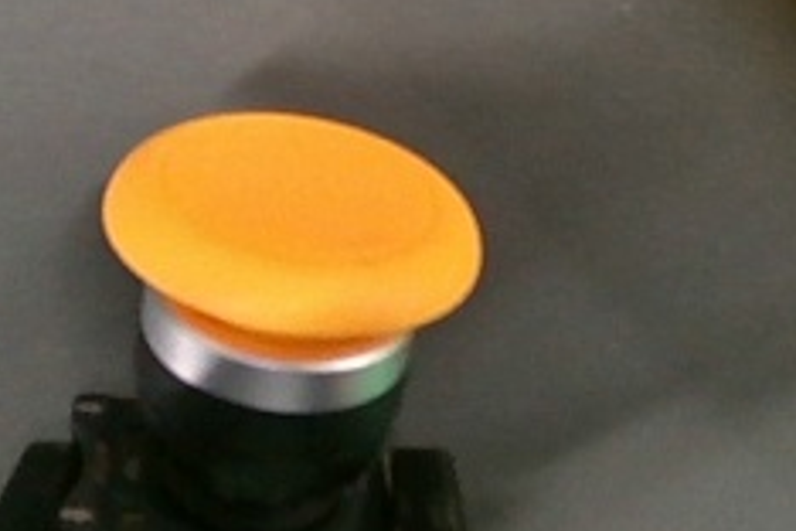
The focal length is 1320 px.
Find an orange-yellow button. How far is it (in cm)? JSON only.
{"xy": [304, 233], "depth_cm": 12.9}
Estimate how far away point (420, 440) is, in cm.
17.9
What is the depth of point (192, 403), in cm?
13.1
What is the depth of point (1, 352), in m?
0.17
